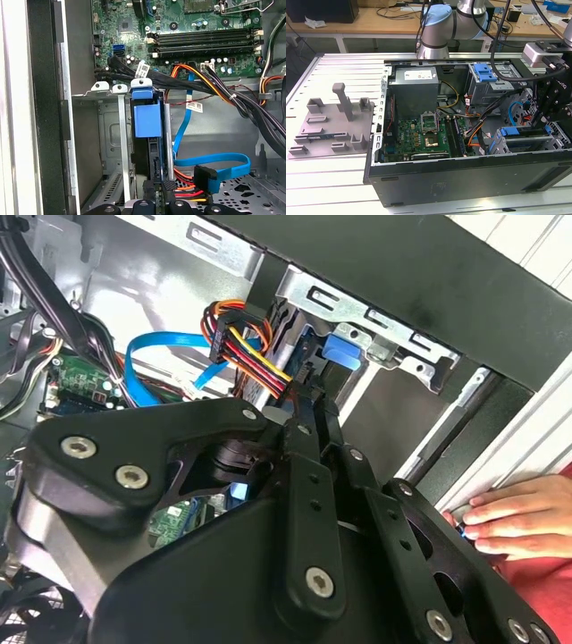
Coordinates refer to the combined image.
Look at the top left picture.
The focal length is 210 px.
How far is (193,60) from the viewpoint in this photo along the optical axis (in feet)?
0.980

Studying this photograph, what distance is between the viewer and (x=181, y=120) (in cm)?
32.8

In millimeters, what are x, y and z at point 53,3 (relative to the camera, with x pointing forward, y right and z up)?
(161, -69, 81)

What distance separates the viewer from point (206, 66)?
281 mm

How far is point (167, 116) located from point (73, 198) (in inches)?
4.05

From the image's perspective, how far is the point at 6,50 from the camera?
0.346m

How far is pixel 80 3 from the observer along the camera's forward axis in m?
0.263

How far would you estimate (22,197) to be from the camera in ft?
1.144

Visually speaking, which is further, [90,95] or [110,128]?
[110,128]

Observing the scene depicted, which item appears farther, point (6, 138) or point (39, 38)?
point (6, 138)

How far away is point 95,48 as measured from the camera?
1.006ft

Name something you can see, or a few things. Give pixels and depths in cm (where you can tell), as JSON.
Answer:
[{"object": "disk", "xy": [147, 119], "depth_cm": 17.1}, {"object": "blue flat cable", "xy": [214, 157]}, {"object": "metal drive cage", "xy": [102, 139], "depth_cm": 33.1}]

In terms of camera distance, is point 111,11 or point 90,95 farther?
point 111,11

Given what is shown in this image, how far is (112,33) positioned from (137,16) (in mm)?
50

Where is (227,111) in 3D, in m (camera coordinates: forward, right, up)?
(0.323, 0.133, -0.006)

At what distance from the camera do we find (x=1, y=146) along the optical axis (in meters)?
0.349

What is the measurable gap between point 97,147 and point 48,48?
18.4cm

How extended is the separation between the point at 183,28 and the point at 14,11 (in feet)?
0.915
